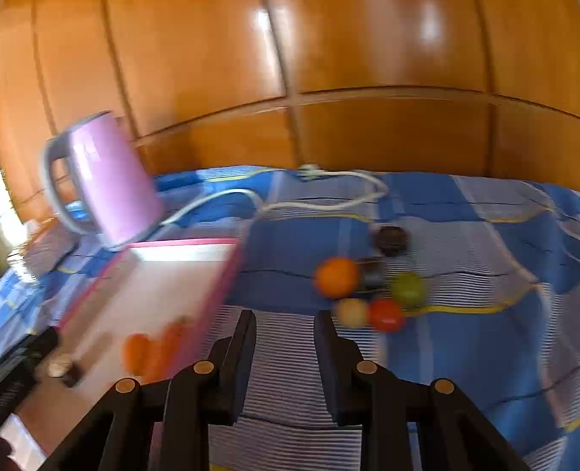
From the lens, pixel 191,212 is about 17.8 inches away.
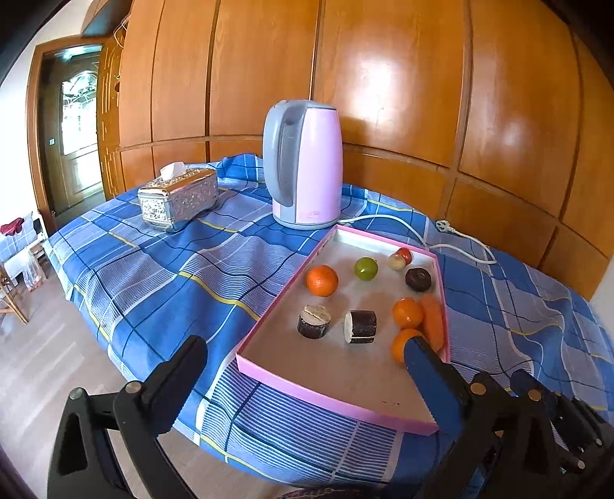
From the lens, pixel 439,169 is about 18.7 inches away.
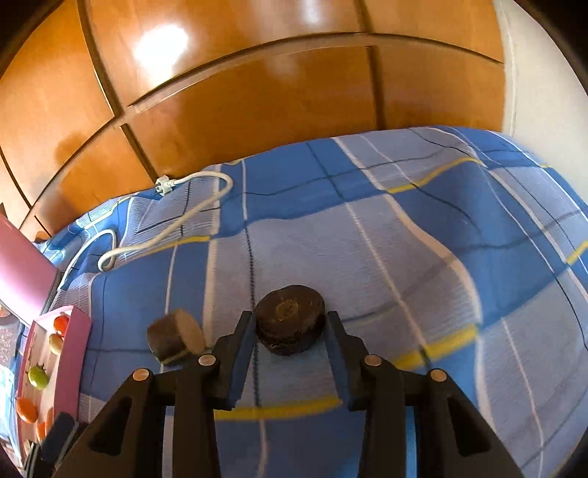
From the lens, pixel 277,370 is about 4.6 inches away.
